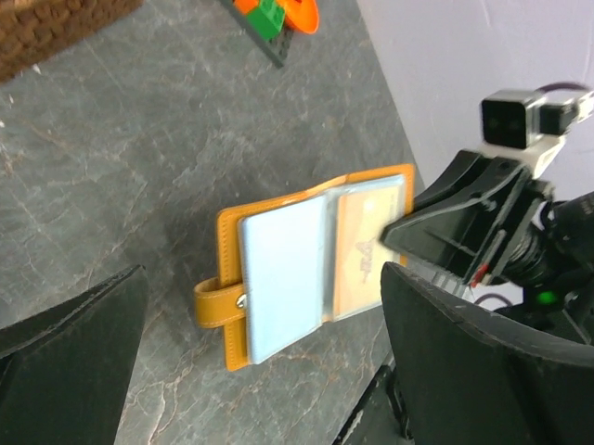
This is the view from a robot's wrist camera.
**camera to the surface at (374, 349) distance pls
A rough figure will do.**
43 cm.

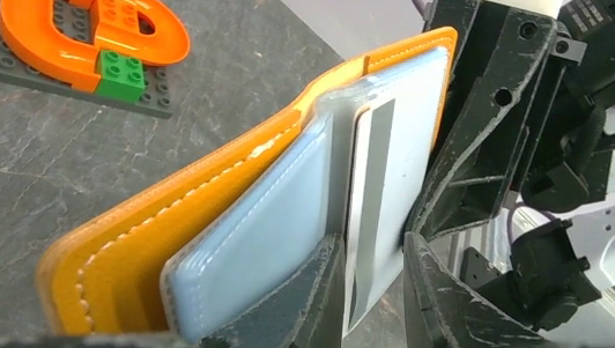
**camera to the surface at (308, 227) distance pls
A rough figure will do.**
13 cm.

